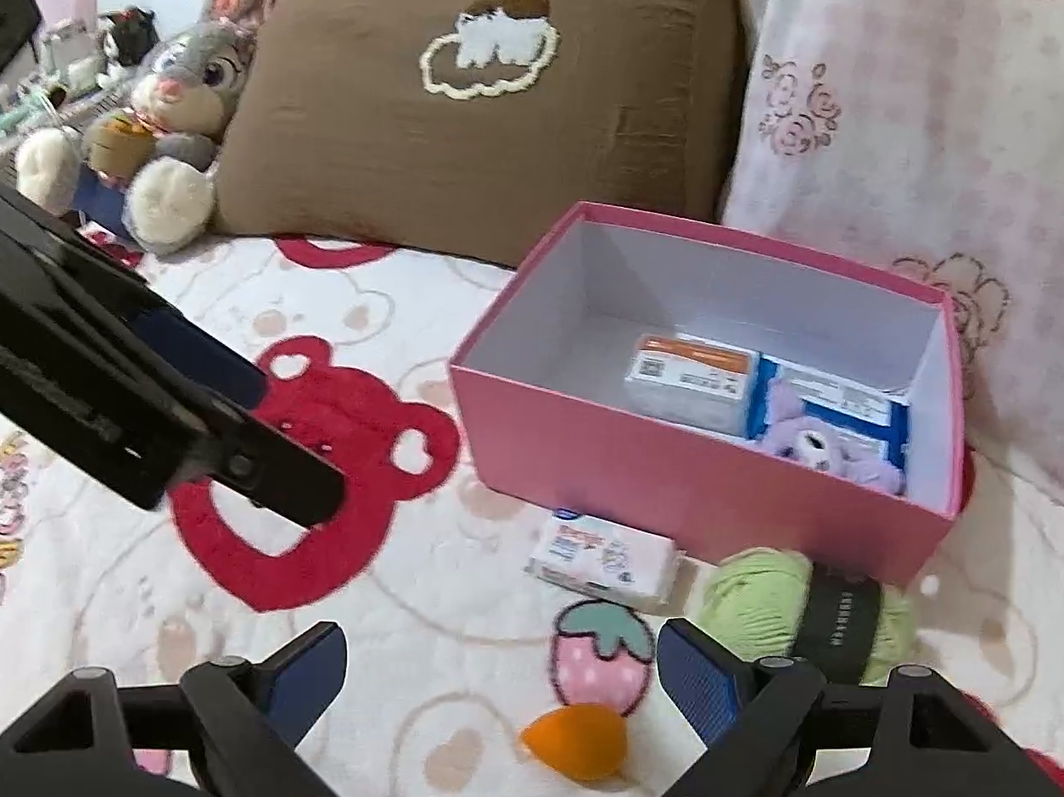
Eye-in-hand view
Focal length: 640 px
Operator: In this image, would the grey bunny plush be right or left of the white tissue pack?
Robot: Left
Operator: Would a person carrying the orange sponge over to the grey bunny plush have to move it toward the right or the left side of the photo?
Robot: Left
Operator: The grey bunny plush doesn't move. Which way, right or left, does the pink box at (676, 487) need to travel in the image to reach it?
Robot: Left
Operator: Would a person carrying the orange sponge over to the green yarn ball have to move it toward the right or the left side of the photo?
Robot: Right
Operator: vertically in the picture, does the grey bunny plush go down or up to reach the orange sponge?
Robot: Down
